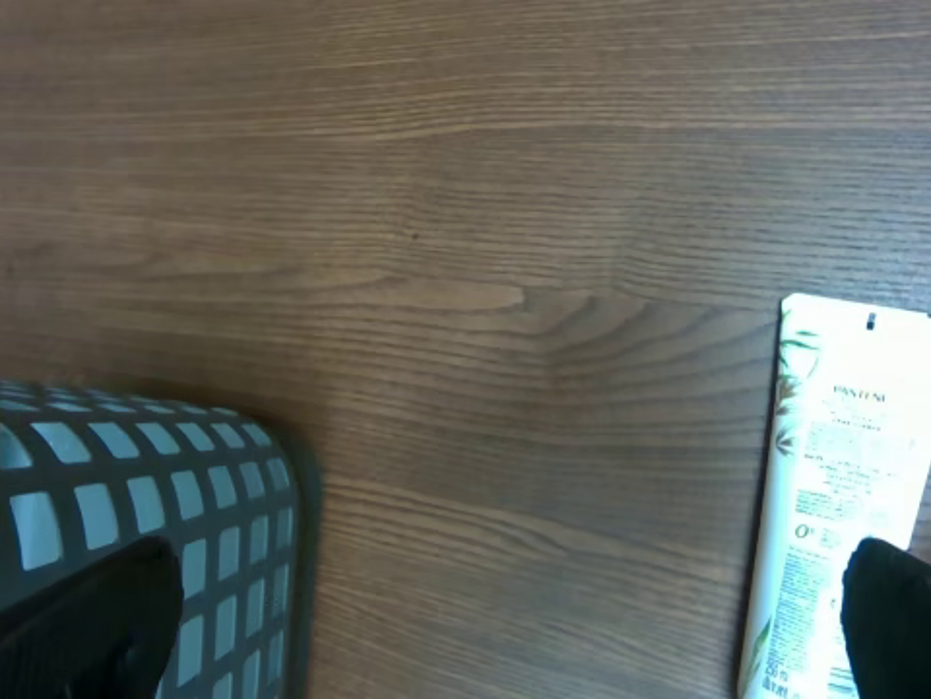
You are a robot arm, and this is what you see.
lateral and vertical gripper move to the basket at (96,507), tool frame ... 14 centimetres to the left, then 7 centimetres down
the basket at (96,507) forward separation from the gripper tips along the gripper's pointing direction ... 10 centimetres
